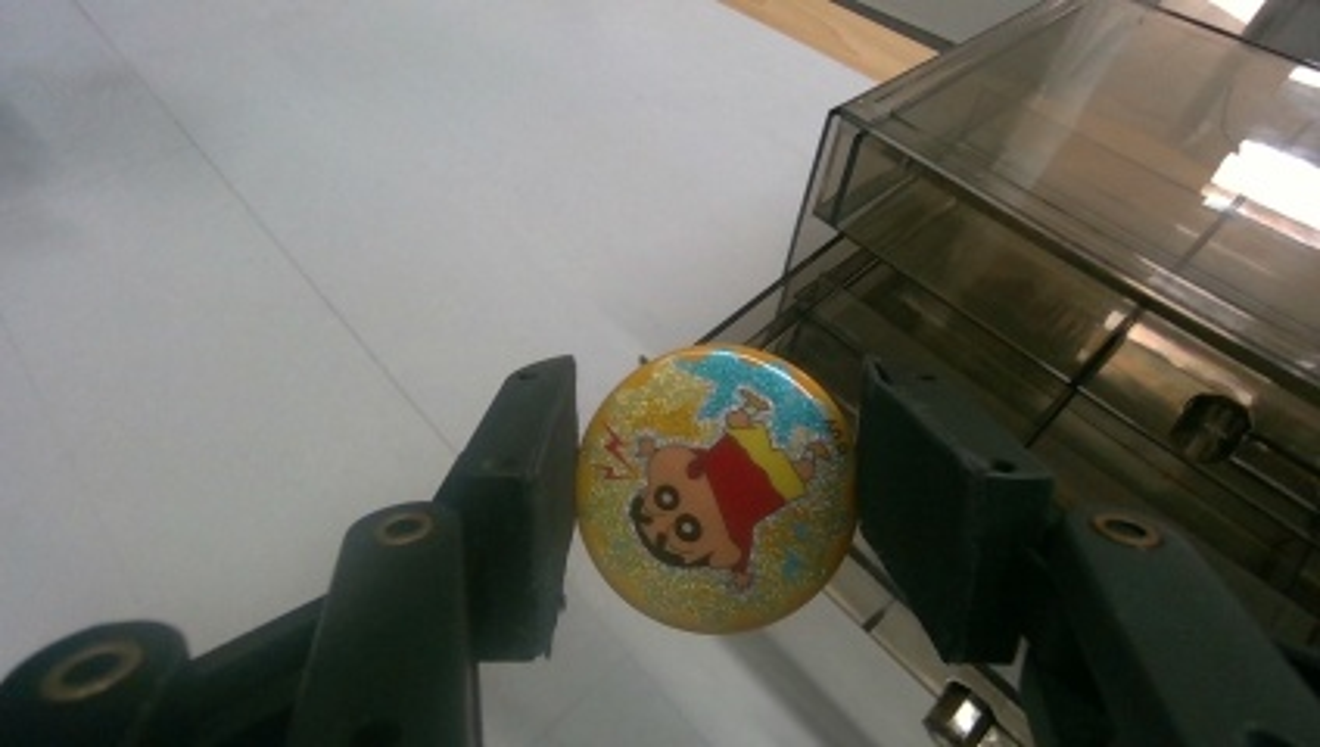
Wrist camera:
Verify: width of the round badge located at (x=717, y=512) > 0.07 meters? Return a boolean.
false
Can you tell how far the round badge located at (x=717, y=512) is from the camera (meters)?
0.084 meters
